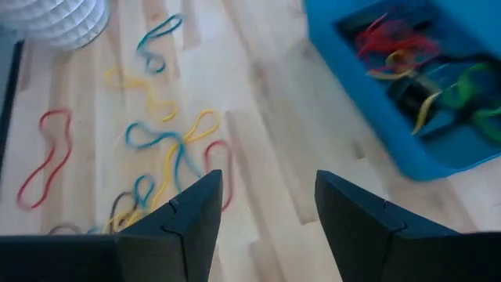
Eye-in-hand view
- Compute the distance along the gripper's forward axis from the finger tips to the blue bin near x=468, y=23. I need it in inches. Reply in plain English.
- In the pointing direction, the distance still to close between the jaws and the blue bin near x=468, y=23 is 9.3in.
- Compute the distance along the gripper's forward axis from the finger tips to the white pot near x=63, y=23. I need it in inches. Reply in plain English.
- In the pointing direction, the distance still to close between the jaws and the white pot near x=63, y=23 is 12.9in.
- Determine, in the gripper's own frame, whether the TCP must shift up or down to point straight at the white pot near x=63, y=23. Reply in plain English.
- For pointing at the white pot near x=63, y=23, the required vertical shift in the gripper's frame is up.
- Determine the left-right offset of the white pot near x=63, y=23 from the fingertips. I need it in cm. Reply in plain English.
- For the fingers to line up with the white pot near x=63, y=23, the hand should shift 29.5cm to the left.
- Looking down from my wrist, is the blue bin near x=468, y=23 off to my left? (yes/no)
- no
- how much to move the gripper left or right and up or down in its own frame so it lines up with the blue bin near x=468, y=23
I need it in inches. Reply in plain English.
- The sideways and vertical offset from the gripper's axis to the blue bin near x=468, y=23 is 9.8in to the right and 3.1in up.
